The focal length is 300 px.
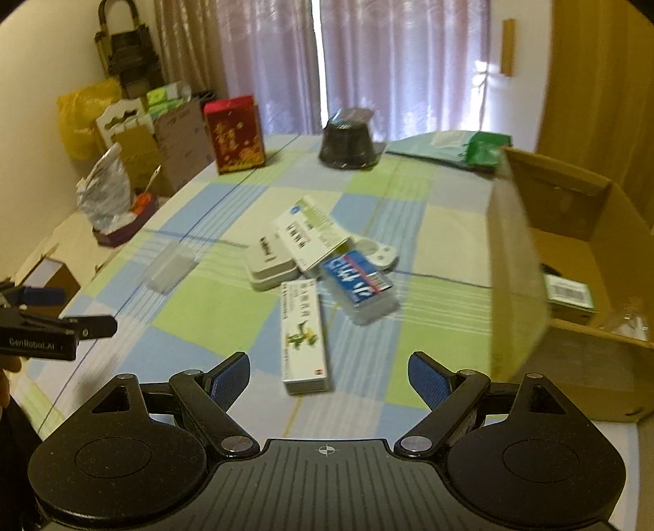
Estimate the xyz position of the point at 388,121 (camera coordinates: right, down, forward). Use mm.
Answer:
(323, -825, 1382)

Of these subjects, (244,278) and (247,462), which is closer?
(247,462)

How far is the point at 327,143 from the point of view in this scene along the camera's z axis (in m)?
0.57

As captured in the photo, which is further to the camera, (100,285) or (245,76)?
(245,76)

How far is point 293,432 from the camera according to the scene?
24.3 cm

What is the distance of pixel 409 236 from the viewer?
16.50 inches

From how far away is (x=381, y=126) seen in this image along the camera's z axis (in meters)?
1.41

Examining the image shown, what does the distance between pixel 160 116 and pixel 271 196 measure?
0.88 meters

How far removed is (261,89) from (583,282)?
5.453 feet

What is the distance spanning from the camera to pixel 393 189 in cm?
51.4

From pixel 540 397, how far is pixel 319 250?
12.17 inches

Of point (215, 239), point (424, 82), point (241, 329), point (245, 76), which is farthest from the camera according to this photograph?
point (245, 76)

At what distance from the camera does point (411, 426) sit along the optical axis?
23.9 centimetres

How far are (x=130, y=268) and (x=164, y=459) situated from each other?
0.47 metres

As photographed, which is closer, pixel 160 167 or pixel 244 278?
pixel 244 278

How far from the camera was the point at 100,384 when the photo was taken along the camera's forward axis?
0.902 ft

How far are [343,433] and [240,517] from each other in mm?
223

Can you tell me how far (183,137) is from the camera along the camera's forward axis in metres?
1.15

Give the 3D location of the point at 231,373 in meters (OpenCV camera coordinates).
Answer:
(-0.036, 0.034, 0.109)

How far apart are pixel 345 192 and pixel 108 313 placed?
42.8 cm

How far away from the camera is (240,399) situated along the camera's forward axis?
10.54 inches

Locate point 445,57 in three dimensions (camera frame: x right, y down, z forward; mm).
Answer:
(546, -1026, 1033)

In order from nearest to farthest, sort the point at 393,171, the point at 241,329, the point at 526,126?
the point at 241,329
the point at 393,171
the point at 526,126
